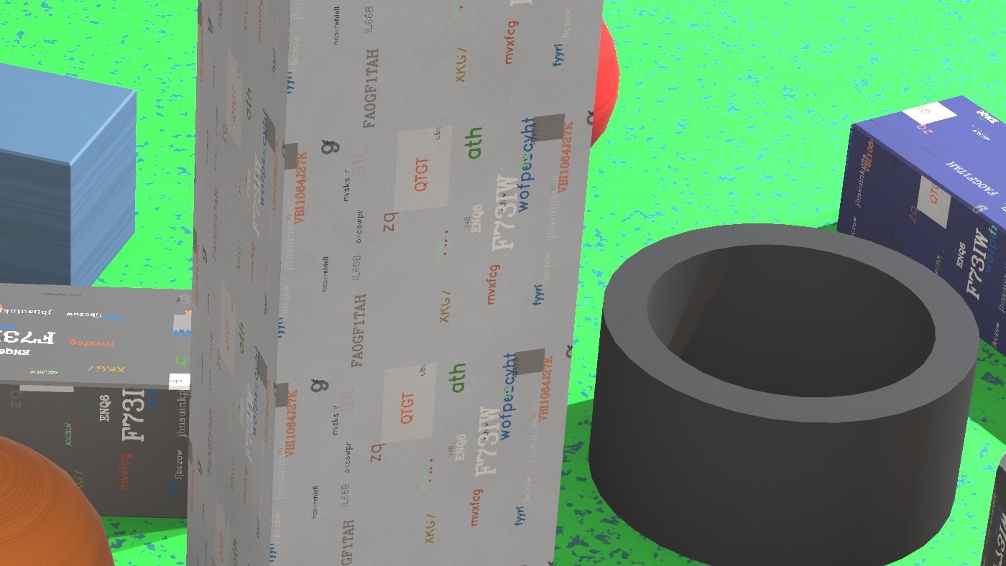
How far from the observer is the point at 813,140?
1.070m

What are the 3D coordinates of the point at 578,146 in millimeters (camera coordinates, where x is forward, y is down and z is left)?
(737, -30, -16)

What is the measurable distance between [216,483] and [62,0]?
352 mm

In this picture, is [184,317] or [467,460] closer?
[467,460]

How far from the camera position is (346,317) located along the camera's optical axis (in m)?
0.740

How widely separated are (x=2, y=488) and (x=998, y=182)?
344 mm

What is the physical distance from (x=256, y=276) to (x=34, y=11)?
1.274 ft

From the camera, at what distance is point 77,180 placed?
93.6cm

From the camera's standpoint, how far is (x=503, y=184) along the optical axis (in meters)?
0.735

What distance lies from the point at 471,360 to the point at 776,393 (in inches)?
7.95

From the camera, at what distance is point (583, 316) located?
970 mm

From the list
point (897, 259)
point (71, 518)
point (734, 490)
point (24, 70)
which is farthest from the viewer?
point (24, 70)

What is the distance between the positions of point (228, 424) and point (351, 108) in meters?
0.108

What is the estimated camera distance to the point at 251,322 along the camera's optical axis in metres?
0.757

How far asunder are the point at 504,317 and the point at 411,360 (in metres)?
0.023

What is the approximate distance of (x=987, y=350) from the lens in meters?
0.968

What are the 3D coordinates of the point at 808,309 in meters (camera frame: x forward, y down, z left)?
(0.925, 0.007, -0.084)

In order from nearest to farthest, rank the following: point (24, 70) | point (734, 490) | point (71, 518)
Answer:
point (71, 518), point (734, 490), point (24, 70)

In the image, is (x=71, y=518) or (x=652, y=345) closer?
(x=71, y=518)

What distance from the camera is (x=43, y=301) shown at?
0.880 m

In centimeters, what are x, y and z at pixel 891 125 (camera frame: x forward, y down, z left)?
(100.1, -4.7, -11.5)

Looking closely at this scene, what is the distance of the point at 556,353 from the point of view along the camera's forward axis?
2.507 ft
